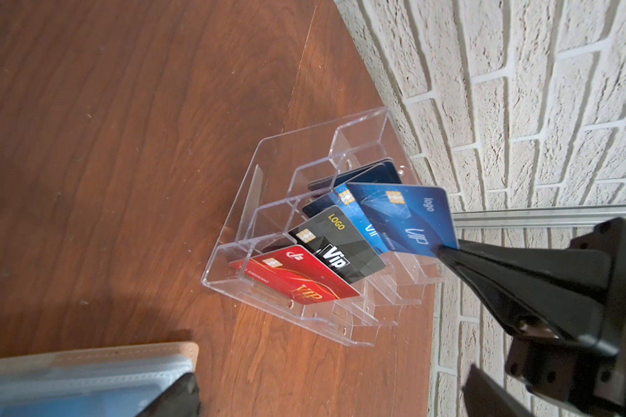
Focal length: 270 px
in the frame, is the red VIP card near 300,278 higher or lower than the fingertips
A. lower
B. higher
B

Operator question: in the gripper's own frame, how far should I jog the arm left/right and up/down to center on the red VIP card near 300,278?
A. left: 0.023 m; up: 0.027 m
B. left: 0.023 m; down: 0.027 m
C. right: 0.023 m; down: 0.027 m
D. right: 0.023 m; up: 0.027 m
B

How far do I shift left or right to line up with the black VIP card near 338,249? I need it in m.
right: 0.004 m

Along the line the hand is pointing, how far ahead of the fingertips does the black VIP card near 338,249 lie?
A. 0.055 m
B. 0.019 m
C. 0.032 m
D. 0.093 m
D

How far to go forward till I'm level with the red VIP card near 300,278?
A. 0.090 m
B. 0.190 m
A

